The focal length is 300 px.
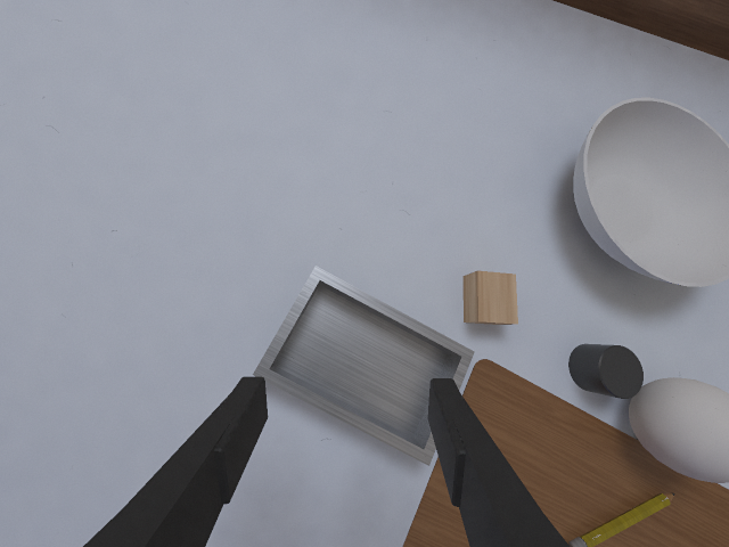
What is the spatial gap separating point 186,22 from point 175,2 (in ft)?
0.068

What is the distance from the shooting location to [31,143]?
0.216 m

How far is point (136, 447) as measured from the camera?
191mm

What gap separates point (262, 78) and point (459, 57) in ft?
0.617

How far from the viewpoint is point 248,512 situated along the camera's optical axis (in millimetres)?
194

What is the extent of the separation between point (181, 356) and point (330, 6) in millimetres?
328

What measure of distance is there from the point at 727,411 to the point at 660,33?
429 millimetres

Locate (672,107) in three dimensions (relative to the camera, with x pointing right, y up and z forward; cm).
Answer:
(26.7, 14.4, 25.9)

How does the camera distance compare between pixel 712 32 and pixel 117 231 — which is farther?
pixel 712 32

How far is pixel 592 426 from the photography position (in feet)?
0.786

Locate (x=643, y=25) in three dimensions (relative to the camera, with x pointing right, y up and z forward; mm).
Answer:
(329, 292, 353)

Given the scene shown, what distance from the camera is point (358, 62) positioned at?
272 millimetres

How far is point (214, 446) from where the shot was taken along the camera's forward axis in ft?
0.256

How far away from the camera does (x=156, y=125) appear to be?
0.762ft

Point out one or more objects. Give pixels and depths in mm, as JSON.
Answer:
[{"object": "tray", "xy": [362, 362], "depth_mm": 219}, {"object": "block", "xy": [490, 298], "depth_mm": 223}, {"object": "ball", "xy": [685, 426], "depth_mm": 196}, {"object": "cylinder", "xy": [606, 369], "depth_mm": 220}, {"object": "pencil", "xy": [622, 521], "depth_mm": 222}, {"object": "bowl", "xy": [656, 192], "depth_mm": 290}]

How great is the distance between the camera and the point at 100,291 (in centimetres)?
20.5

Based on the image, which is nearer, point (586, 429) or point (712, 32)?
point (586, 429)

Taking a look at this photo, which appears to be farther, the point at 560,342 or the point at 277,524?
the point at 560,342
